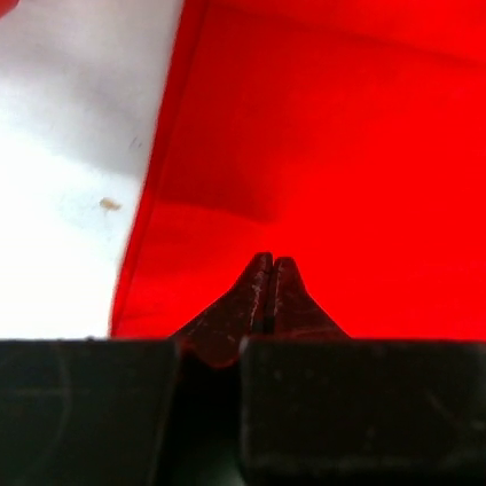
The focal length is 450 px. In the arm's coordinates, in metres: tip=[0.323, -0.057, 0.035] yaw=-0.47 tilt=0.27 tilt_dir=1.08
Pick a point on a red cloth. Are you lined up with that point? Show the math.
Red cloth: pixel (423, 116)
Spot straight below the gripper: (277, 228)
Gap right in the picture ≈ 0.046 m
Gap up in the picture ≈ 0.045 m
Picture right, in the arm's axes = (cos(yaw), sin(yaw)) = (cos(-0.47), sin(-0.47)) = (0.892, -0.453)
Picture up, in the arm's axes = (-sin(yaw), cos(yaw)) = (0.453, 0.892)
Move = gap right * picture right + gap up * picture up = 0.046 * (0.892, -0.453) + 0.045 * (0.453, 0.892) = (0.061, 0.019) m
Target = tip + move = (0.323, -0.057) + (0.061, 0.019) = (0.384, -0.038) m
Length of the move = sqrt(0.061^2 + 0.019^2) = 0.064 m
Lined up (within 0.02 m)? 0.064 >= 0.02, so no
